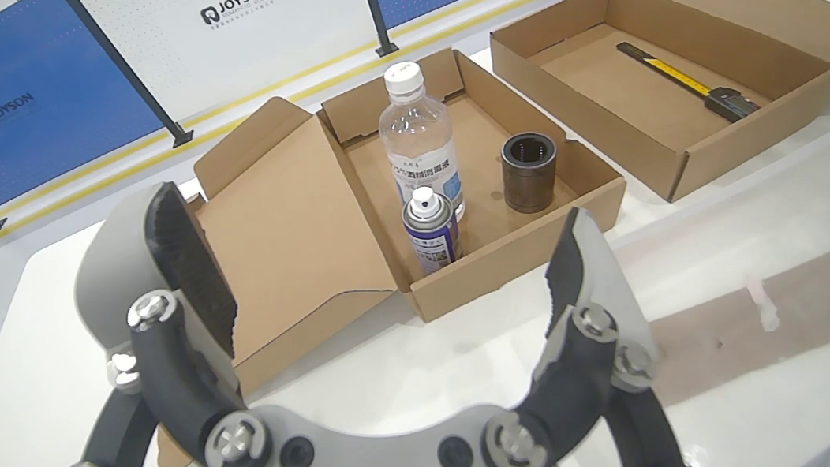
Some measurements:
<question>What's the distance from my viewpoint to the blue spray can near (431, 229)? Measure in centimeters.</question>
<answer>About 30.4 centimeters.</answer>
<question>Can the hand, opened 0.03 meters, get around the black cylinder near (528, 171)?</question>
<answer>No.</answer>
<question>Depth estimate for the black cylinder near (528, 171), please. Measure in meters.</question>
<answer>0.352 meters.</answer>
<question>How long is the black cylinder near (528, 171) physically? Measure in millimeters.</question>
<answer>It's 83 millimeters long.</answer>
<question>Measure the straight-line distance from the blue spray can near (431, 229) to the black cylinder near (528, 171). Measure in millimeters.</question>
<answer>That's roughly 119 millimeters.</answer>
